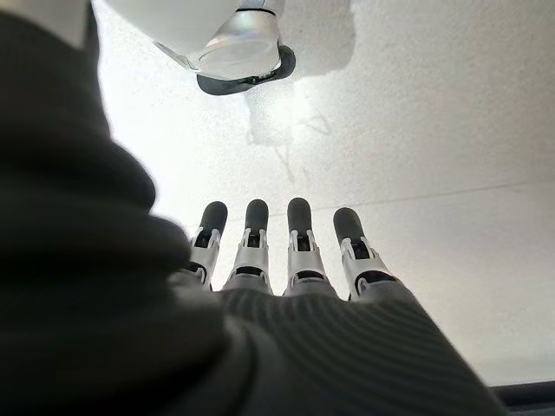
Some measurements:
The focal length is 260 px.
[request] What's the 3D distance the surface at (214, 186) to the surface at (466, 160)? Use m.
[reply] About 0.545 m, straight-line.
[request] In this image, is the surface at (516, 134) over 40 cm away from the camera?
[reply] yes
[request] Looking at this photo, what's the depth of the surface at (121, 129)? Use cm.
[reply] The surface at (121, 129) sits about 54.9 cm away.
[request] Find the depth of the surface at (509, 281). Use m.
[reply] 0.689 m, roughly.
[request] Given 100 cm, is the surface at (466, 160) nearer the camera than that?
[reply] yes
